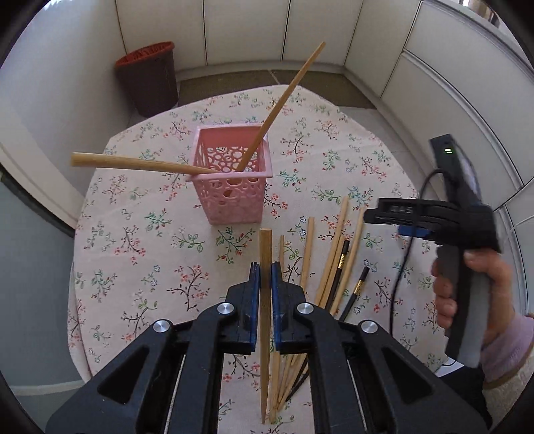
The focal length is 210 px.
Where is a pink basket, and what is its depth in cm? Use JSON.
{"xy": [230, 196], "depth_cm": 20.5}
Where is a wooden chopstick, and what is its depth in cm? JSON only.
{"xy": [251, 150], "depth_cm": 19.7}
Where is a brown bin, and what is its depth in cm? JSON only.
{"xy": [145, 71], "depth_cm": 52.0}
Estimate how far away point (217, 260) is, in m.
0.240
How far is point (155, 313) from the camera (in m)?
0.203
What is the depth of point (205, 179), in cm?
17.1
